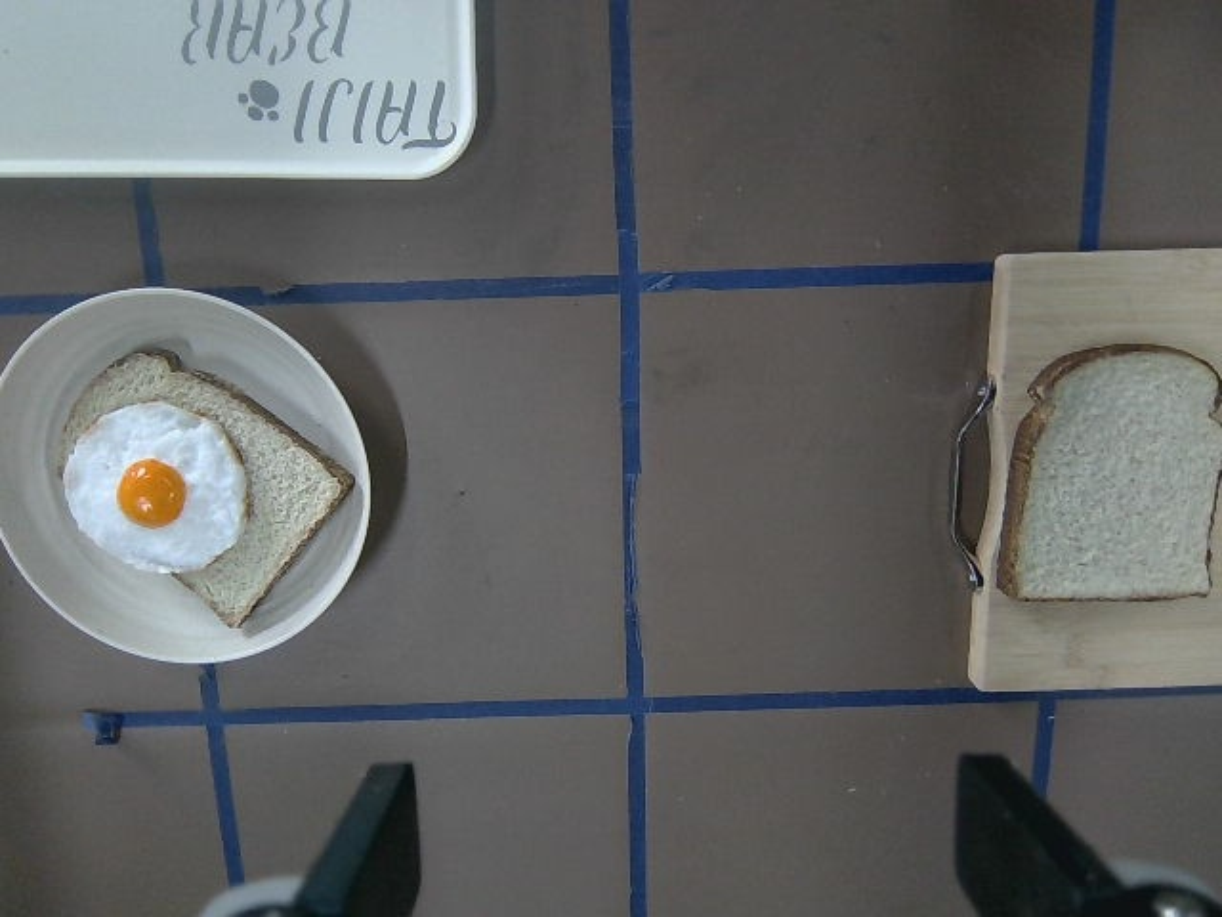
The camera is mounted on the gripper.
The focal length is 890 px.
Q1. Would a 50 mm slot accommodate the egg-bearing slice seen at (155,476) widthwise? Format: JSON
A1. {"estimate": false}

